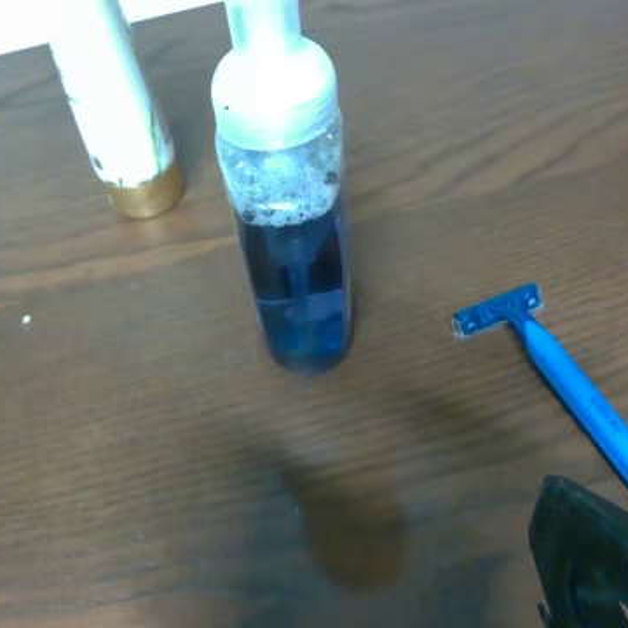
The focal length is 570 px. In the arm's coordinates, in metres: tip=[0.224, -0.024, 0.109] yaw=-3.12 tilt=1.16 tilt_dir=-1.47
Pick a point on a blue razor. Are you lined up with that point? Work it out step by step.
Blue razor: pixel (510, 307)
Going straight down, the gripper lands: below the picture
Error right in the picture ≈ 0.095 m
Error up in the picture ≈ 0.130 m
Picture right, in the arm's axes = (cos(yaw), sin(yaw)) = (cos(-3.12), sin(-3.12)) = (-1.000, -0.022)
Picture up, in the arm's axes = (-sin(yaw), cos(yaw)) = (0.022, -1.000)
Move = error right × picture right + error up × picture up = 0.095 × (-1.000, -0.022) + 0.130 × (0.022, -1.000) = (-0.092, -0.132) m
Target = tip + move = (0.224, -0.024) + (-0.092, -0.132) = (0.132, -0.156) m
Distance to move = √((-0.092)² + (-0.132)²) = 0.161 m
Lined up (within 0.02 m)? 0.161 ≥ 0.02, so no
